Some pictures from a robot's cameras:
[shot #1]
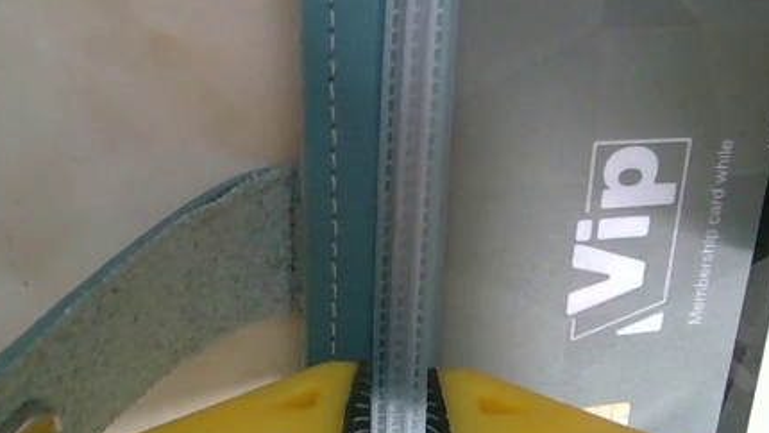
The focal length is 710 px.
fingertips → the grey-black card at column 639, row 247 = 3.9 centimeters
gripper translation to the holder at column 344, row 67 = left: 0.7 centimeters; up: 4.3 centimeters; forward: 1.0 centimeters
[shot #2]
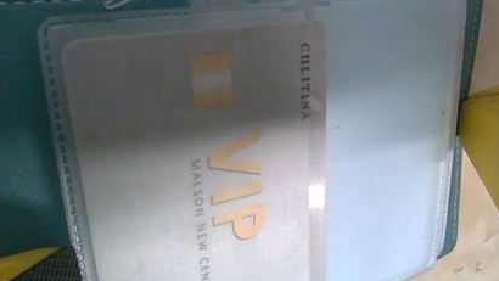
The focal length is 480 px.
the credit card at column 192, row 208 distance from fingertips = 3.5 centimeters
